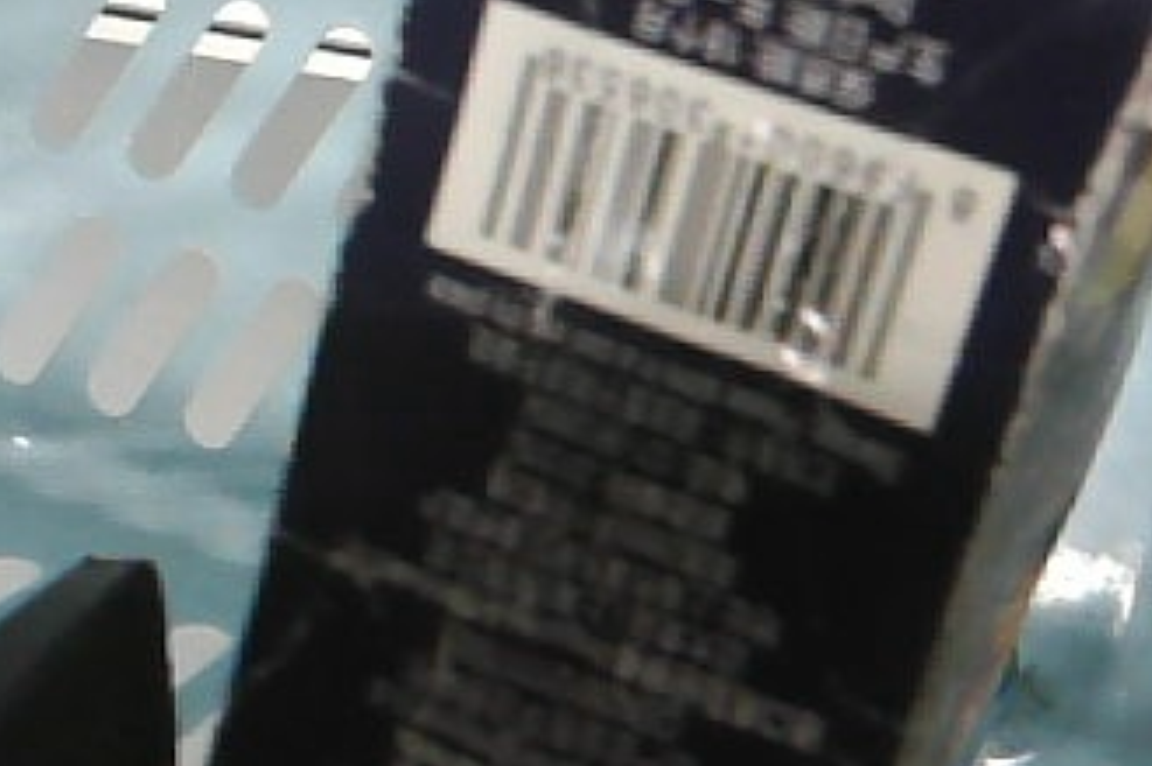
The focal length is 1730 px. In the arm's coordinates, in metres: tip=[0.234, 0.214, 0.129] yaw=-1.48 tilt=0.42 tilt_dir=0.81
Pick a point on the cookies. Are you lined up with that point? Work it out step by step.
Cookies: pixel (744, 403)
Where the gripper would land: (708, 674)
Offset right in the picture ~ 0.007 m
Offset up in the picture ~ 0.021 m
Picture right, in the arm's axes = (cos(yaw), sin(yaw)) = (cos(-1.48), sin(-1.48)) = (0.091, -0.996)
Picture up, in the arm's axes = (-sin(yaw), cos(yaw)) = (0.996, 0.091)
Move = offset right * picture right + offset up * picture up = 0.007 * (0.091, -0.996) + 0.021 * (0.996, 0.091) = (0.022, -0.005) m
New position = tip + move = (0.234, 0.214) + (0.022, -0.005) = (0.256, 0.209) m
Distance to move = sqrt(0.022**2 + (-0.005)**2) = 0.023 m
Lined up (within 0.02 m)? 0.023 >= 0.02, so no
